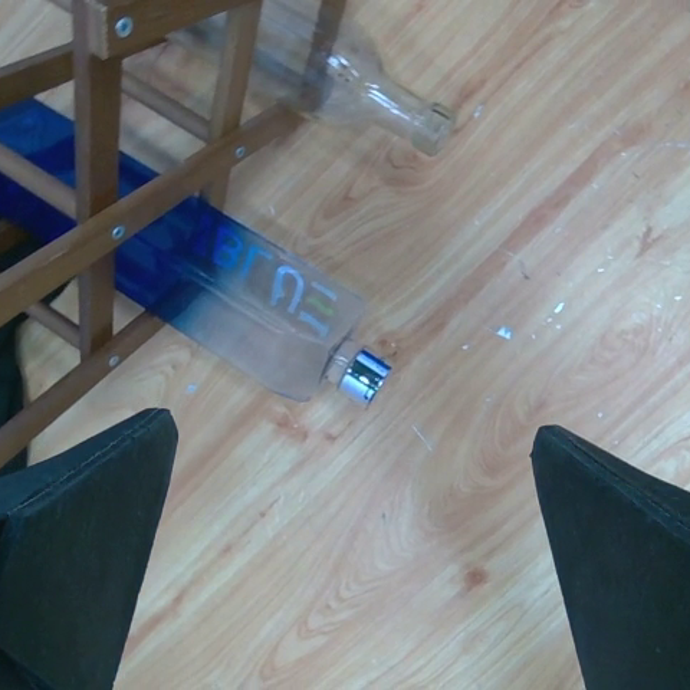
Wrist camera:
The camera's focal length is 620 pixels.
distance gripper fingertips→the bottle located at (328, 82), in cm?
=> 29.2 centimetres
